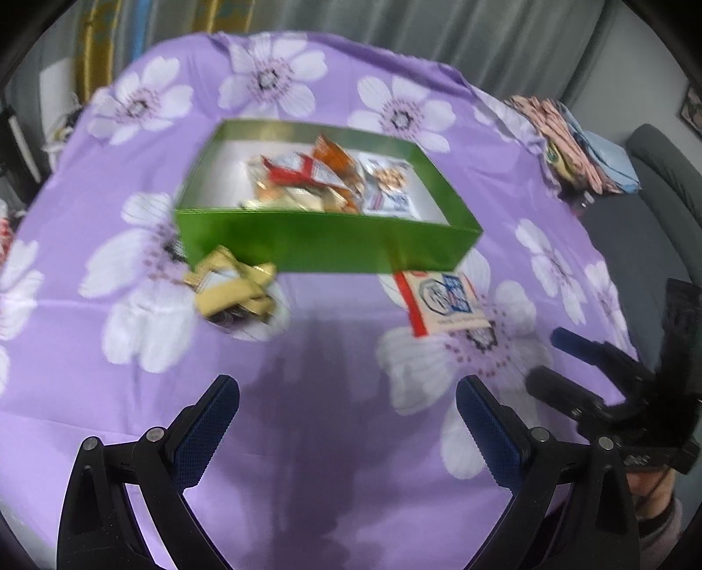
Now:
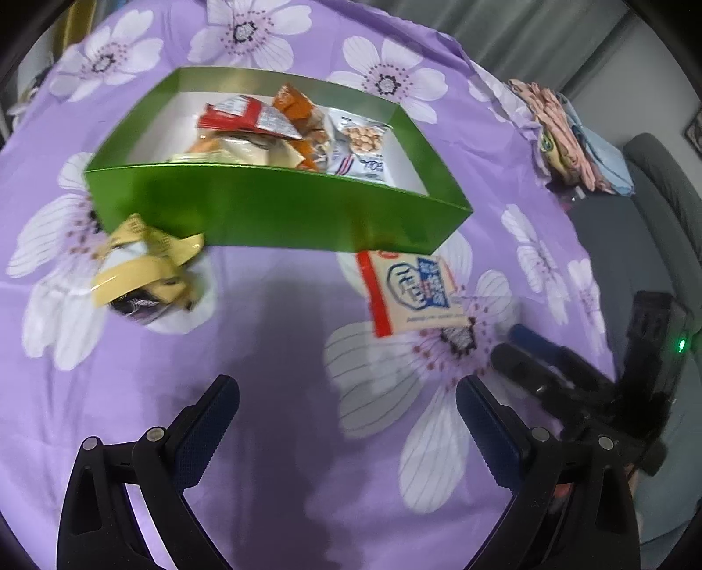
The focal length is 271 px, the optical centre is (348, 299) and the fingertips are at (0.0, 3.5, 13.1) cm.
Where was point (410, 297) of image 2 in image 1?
[439, 306]
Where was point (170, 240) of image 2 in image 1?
[246, 267]
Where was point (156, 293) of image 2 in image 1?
[247, 307]
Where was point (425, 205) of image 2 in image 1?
[444, 232]
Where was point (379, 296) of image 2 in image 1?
[415, 306]
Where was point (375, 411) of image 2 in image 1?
[418, 394]
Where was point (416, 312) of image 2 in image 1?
[445, 318]
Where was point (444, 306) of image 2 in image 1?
[467, 312]
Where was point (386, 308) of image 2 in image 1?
[421, 315]
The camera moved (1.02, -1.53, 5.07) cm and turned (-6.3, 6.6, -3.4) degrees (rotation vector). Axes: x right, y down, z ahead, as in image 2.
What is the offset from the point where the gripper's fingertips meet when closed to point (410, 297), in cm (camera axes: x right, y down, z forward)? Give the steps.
In image 1: (439, 306)
Lens distortion: small
With the camera's turn undone = (439, 306) rotated by (6.3, -6.6, 3.4) degrees = (406, 281)
Disparity in y = 281 - 297 = -16 px
Pixels from centre = 281 - 299 = -18 px
Depth = (focal length * move down - pixels from centre * move ahead) / disparity = (271 * (-1.53) - (-18) * 5.07) / (-16) = (-414.63 - (-91.26)) / (-16) = -323.37 / (-16) = 20.2 cm
Right of the camera = (x - centre x) * depth / focal length = (410 - 348) * 20.2 / 271 = 4.6 cm
Down from the camera = (y - centre y) * depth / focal length = (297 - 299) * 20.2 / 271 = -0.1 cm
Offset = (right, down, depth) - fingertips = (4.6, -0.1, 20.2) - (0.0, 3.5, 13.1) = (4.6, -3.6, 7.1) cm
Between the fingers? no
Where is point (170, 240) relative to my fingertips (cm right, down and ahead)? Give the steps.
In image 1: (246, 267)
Lens distortion: too large to triangulate
Depth by eye ~ 14.0 cm
Right of the camera ~ -11.1 cm
Down from the camera ~ -3.7 cm
Offset = (right, down, depth) - fingertips = (-11.1, -3.7, 14.0) - (0.0, 3.5, 13.1) = (-11.1, -7.2, 0.9) cm
Between the fingers? no
